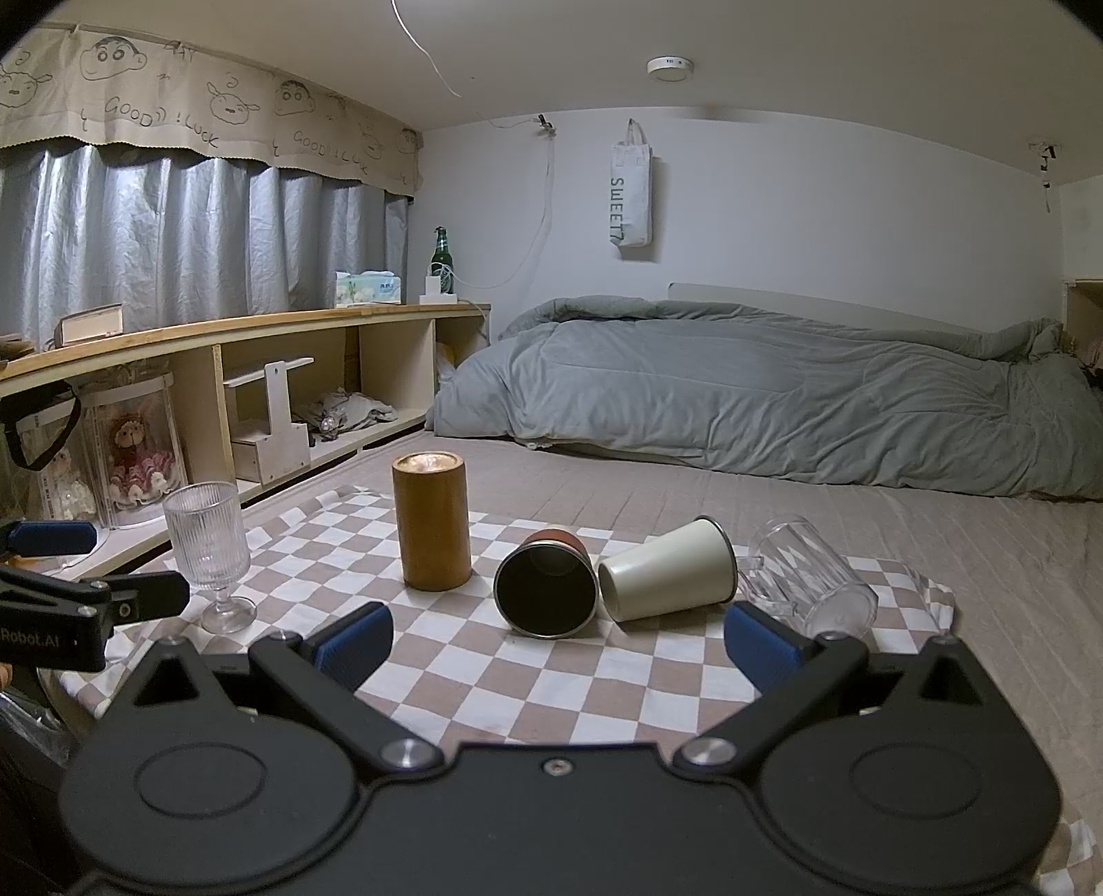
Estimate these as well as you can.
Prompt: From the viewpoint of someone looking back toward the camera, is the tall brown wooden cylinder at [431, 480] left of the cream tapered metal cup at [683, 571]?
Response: no

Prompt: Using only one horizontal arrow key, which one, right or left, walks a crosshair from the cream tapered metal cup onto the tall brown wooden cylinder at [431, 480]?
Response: left

